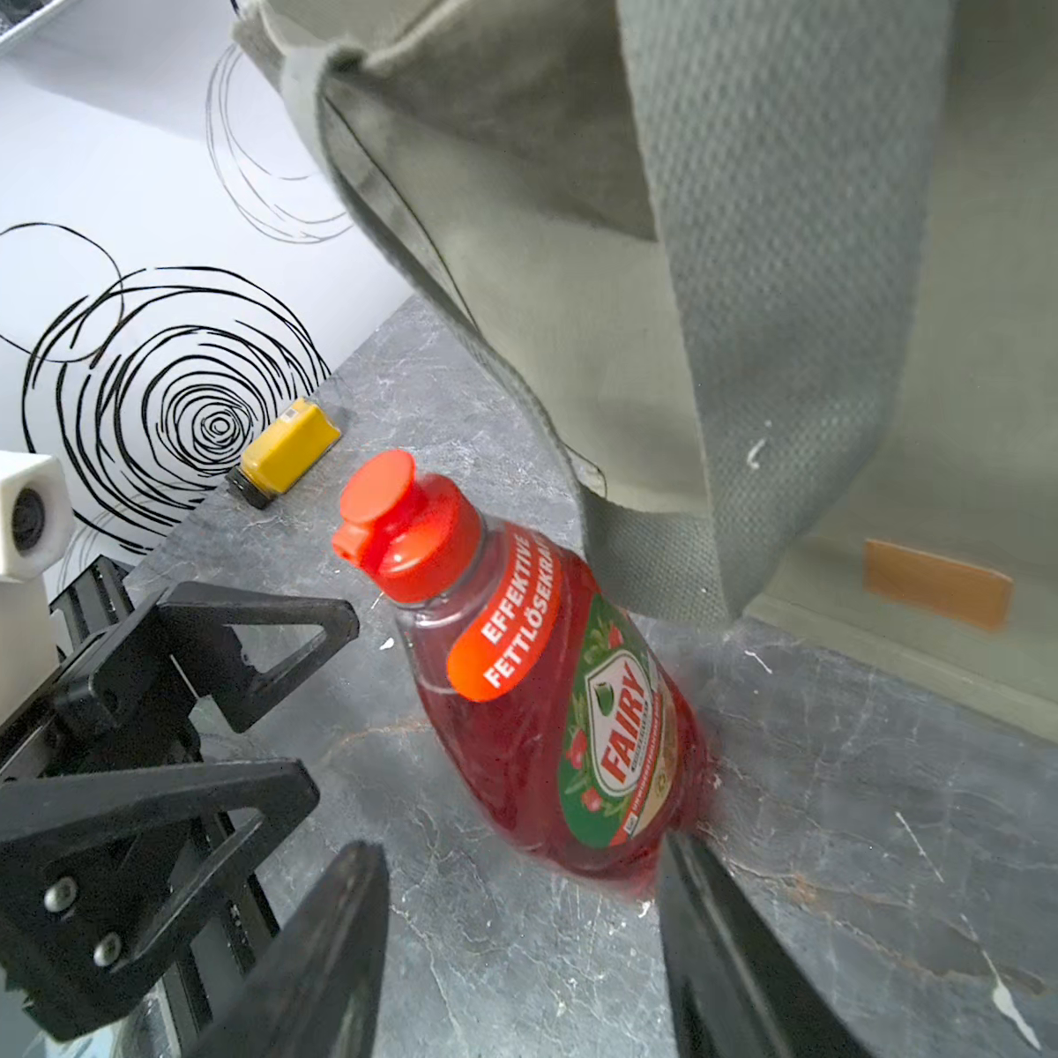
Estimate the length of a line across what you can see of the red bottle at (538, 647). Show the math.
Physical span ≈ 6.3 cm
Opposite edges: (431, 721), (607, 601)
Apparent span = √((607 - 431)² + (721 - 601)²) = 213 px
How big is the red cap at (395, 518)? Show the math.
Physical span ≈ 3.3 cm
Opposite edges: (349, 481), (463, 573)
Apparent span = √((463 - 349)² + (573 - 481)²) = 146 px
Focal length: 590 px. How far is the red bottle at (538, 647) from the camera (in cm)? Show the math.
Distance = focal length · physical span / apparent span = 590 · 6.3 / 213 = 17.5 cm
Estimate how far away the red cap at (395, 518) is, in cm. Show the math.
Distance = focal length · physical span / apparent span = 590 · 3.3 / 146 = 13.3 cm
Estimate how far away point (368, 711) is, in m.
0.371
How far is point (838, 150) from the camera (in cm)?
8.3
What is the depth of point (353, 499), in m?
0.136
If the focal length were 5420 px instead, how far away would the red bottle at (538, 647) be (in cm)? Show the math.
Distance = focal length · physical span / apparent span = 5420 · 6.3 / 213 = 160.3 cm
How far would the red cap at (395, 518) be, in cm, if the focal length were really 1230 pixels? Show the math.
Distance = focal length · physical span / apparent span = 1230 · 3.3 / 146 = 27.8 cm
